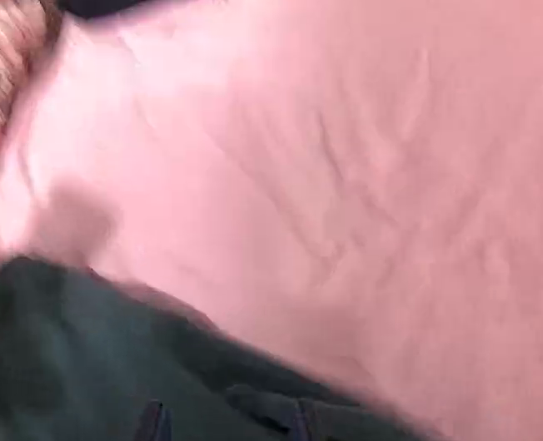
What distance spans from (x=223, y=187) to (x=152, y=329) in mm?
77

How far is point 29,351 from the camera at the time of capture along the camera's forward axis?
0.878 feet

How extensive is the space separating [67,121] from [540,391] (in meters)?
0.371

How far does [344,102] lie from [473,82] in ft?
0.197

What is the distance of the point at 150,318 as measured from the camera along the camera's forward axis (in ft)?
0.764

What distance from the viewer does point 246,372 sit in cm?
19.4

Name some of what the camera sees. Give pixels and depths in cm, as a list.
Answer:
- pants (72, 375): 23.9 cm

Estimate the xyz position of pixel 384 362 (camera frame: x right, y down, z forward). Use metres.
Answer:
(0.040, 0.049, 0.173)

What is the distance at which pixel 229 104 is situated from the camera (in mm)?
272

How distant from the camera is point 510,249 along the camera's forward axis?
0.532 ft

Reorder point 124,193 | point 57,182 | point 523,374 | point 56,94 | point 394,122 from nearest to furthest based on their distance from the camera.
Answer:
1. point 523,374
2. point 394,122
3. point 124,193
4. point 57,182
5. point 56,94

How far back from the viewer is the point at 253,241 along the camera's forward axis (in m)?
0.228

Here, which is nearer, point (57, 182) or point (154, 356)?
point (154, 356)

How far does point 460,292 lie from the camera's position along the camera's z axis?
16.7 cm

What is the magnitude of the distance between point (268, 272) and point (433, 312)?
0.075 meters

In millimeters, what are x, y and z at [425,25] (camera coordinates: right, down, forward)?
(71, -91, 217)

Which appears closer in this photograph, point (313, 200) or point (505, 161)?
point (505, 161)

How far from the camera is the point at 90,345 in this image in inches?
9.56
